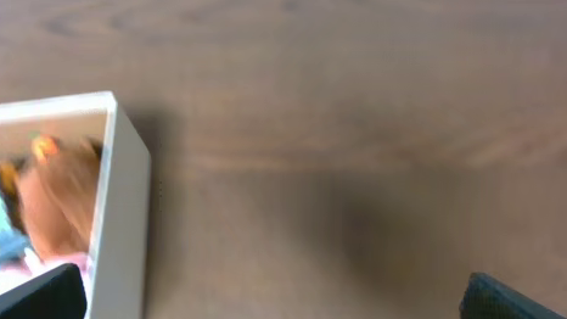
Input: For this image, determine the depth of the surface at [179, 140]. Tell me briefly.
Output: Maybe 0.428 m.
Input: Is the surface at [333, 22] less than 0.7 m from the camera? Answer yes or no.
Output: Yes
Input: What's the depth of the surface at [86, 163] in this frame? Tell me briefly.
Output: Maybe 0.330 m.
Input: depth from camera for the surface at [527, 252]
Tell me briefly.
Output: It's 0.359 m away.
Input: Depth check: which is nearer the camera, the surface at [286, 279] or the surface at [460, 129]? Tell me briefly.
Output: The surface at [286, 279] is the nearer one.
